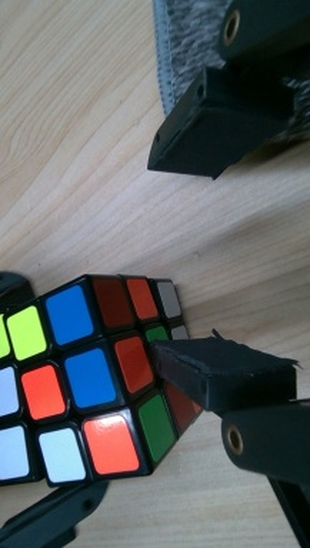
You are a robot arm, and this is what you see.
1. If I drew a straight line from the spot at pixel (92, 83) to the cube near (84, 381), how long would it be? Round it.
6 inches
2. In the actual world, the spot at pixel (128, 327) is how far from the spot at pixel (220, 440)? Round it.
3 inches
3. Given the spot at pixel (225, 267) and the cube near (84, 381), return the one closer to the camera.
the cube near (84, 381)
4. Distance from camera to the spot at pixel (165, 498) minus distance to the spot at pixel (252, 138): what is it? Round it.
2 inches
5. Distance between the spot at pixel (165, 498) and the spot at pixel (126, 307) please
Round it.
4 inches
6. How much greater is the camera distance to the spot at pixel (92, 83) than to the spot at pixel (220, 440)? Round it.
2 inches
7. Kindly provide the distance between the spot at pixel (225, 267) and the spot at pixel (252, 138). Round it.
2 inches
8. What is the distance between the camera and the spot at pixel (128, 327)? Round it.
3 inches
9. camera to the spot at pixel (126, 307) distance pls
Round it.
4 inches
